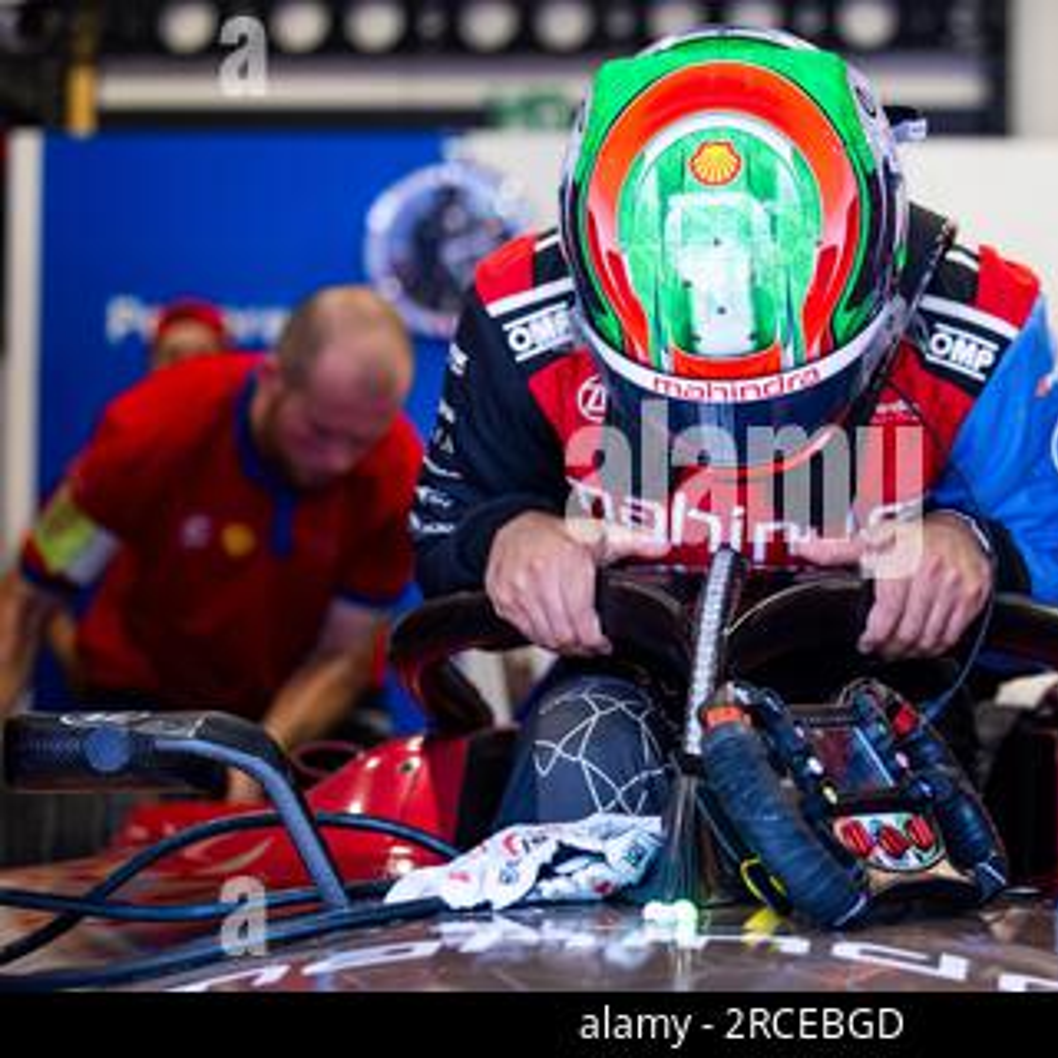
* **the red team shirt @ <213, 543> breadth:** 0.5 meters
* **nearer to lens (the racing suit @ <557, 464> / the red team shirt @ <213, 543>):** The racing suit
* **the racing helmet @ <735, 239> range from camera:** 2.5 meters
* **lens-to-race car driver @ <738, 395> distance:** 2.6 meters
